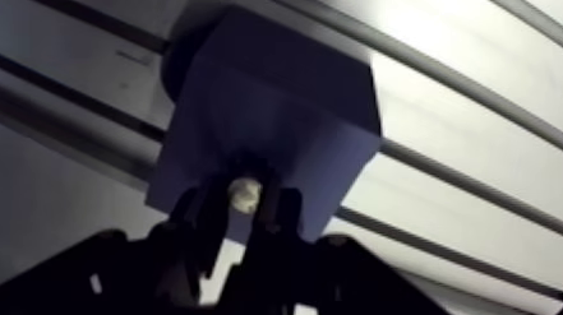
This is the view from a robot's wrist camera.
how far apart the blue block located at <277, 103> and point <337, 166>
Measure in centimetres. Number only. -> 3
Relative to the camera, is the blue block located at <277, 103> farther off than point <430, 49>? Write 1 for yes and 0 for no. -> 0
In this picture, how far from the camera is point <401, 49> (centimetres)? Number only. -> 24
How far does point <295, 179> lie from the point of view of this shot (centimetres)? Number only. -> 19
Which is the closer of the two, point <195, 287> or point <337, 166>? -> point <195, 287>
